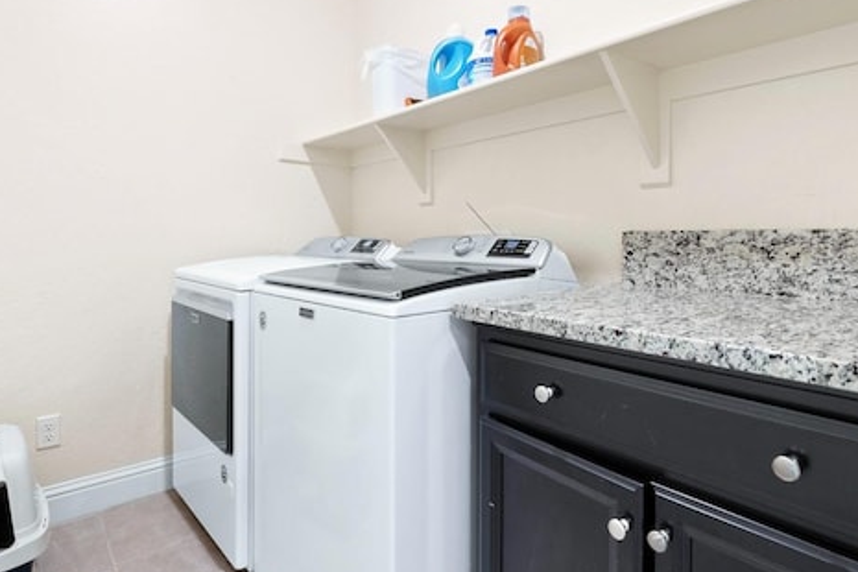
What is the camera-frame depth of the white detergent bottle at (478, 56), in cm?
166.0
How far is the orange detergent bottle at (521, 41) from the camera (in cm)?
156.4
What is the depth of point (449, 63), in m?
1.80
